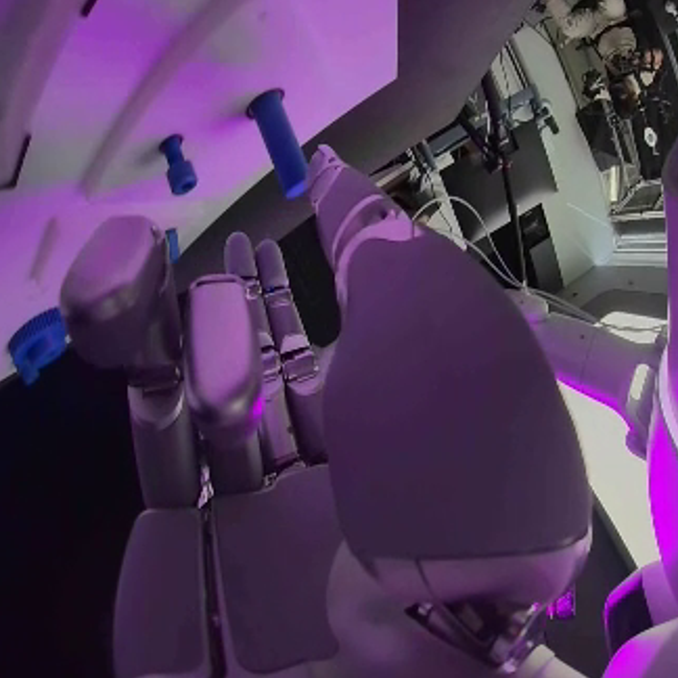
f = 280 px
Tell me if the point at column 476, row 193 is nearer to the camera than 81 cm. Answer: no
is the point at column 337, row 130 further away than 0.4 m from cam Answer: no
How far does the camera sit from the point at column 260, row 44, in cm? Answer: Roughly 8.0 cm from the viewpoint.
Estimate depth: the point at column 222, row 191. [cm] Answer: I'd say 19.4 cm.
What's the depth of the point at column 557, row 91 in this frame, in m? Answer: Looks like 1.821 m.
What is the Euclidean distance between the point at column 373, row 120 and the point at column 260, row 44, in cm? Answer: My estimate is 22.5 cm.
